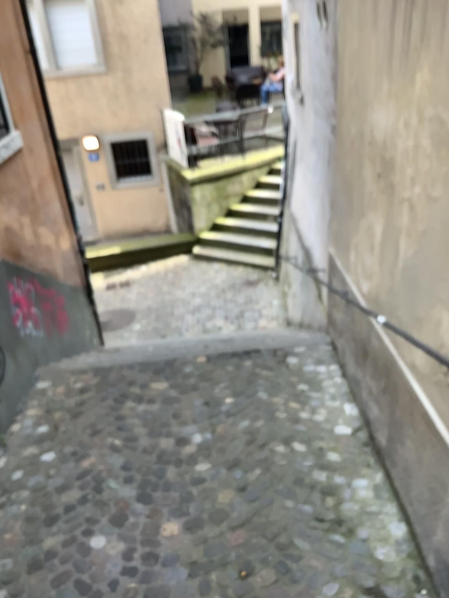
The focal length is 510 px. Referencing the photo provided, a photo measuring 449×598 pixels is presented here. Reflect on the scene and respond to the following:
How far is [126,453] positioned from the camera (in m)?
3.15

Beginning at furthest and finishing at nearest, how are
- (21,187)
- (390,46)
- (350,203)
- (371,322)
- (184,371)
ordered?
(21,187) → (184,371) → (350,203) → (371,322) → (390,46)

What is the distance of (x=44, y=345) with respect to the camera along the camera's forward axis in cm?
453

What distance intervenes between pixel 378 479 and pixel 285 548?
674 millimetres

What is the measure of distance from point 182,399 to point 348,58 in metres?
2.44

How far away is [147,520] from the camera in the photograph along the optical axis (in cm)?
269

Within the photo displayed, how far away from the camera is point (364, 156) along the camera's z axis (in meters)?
2.80

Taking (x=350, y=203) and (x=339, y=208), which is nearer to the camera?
(x=350, y=203)

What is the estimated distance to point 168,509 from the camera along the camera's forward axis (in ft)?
9.01

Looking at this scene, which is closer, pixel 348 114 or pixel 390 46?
pixel 390 46

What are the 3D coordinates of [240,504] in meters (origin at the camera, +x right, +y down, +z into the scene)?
(0.09, 1.14, 2.73)

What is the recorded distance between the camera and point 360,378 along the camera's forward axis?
329 centimetres

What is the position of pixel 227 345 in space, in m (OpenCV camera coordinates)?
(0.03, 0.44, 4.17)

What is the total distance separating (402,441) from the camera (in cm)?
244

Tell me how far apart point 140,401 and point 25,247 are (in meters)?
1.66

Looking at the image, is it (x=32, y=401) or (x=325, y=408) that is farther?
(x=32, y=401)

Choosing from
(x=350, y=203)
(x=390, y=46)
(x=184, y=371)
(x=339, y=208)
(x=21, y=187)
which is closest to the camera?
(x=390, y=46)

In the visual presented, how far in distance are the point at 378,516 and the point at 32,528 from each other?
181cm

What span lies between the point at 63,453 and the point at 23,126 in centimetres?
293

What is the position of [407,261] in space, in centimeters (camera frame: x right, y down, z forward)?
(84, -14, 233)

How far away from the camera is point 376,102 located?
2.51m

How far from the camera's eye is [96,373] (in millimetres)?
3984

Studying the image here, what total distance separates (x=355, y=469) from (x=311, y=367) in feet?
3.47
